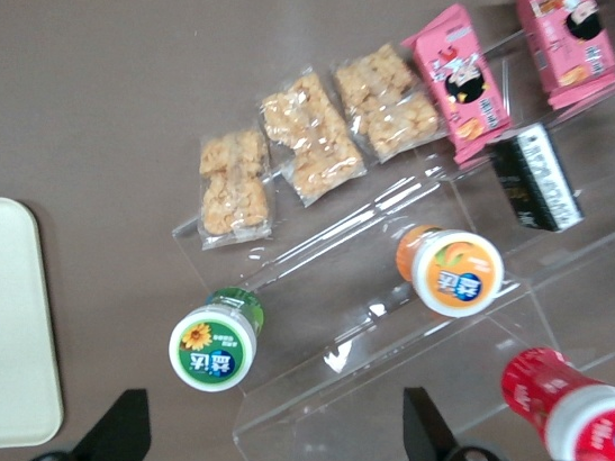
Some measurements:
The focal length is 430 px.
[request] How far off is the spot at pixel column 24, row 303 from whoever took this picture?
(A) 27.6 cm
(B) 45.5 cm
(C) 74.8 cm
[reply] B
[request] Estimate how far from the lens the red-capped bottle at column 584, row 417 is.
(A) 10.1 cm
(B) 21.7 cm
[reply] B
[request] distance camera the spot at pixel column 423, row 120
(A) 37.6 cm
(B) 22.3 cm
(C) 13.2 cm
[reply] A
[request] Estimate how far from the lens the spot at pixel column 27, row 358 is.
(A) 45.8 cm
(B) 23.2 cm
(C) 90.1 cm
(D) 11.8 cm
[reply] A
[request] Nearer to camera: the spot at pixel column 581, row 23, or the spot at pixel column 415, row 29?
(A) the spot at pixel column 581, row 23
(B) the spot at pixel column 415, row 29
[reply] A
[request] How far off is the spot at pixel column 238, row 305 from whoever took this picture?
(A) 31.9 cm
(B) 17.9 cm
[reply] A
